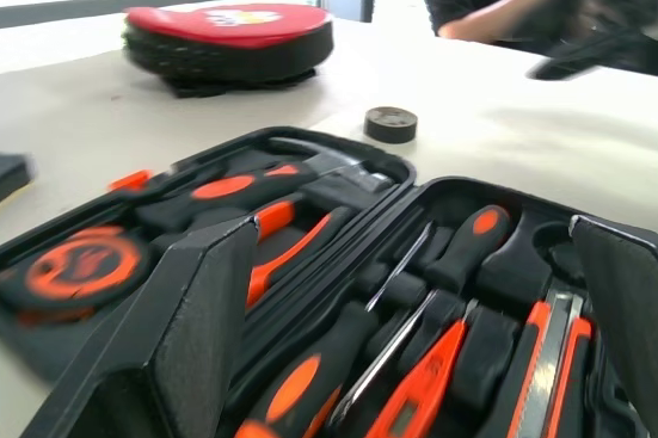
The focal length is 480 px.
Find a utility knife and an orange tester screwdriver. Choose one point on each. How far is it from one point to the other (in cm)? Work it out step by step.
Utility knife: at (548, 381), depth ≈ 19.3 cm
Orange tester screwdriver: at (411, 414), depth ≈ 17.5 cm
Difference in the image plane ≈ 5.8 cm
Depth difference = 19.3 − 17.5 = 1.8 cm
Straight-line distance = √(difference in the image plane² + depth difference²) = √(5.8² + 1.8²) = 6.1 cm
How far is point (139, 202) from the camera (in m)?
0.28
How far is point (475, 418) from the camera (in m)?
0.18
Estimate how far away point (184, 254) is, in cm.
7.6
